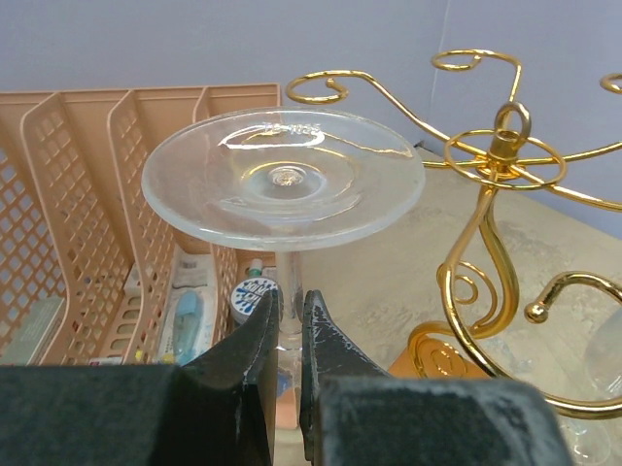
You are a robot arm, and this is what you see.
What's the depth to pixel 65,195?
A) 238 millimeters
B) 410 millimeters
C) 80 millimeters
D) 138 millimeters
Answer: B)
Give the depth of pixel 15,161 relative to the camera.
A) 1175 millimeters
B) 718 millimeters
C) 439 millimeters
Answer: C)
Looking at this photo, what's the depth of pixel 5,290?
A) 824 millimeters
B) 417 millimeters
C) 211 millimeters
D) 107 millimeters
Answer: B)
